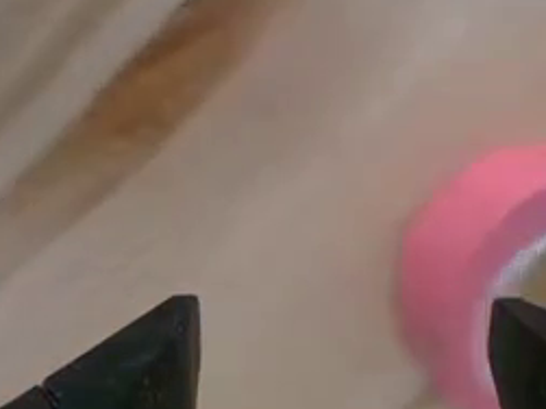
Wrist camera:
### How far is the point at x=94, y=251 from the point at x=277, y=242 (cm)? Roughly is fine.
Approximately 4 cm.

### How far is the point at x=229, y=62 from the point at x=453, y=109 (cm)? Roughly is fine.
Approximately 5 cm.

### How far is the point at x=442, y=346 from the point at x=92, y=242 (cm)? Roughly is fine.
Approximately 8 cm.

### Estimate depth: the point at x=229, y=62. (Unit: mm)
Approximately 137 mm.

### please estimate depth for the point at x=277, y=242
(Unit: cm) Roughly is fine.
Approximately 15 cm.

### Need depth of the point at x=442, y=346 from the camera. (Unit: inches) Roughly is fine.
Approximately 6 in.

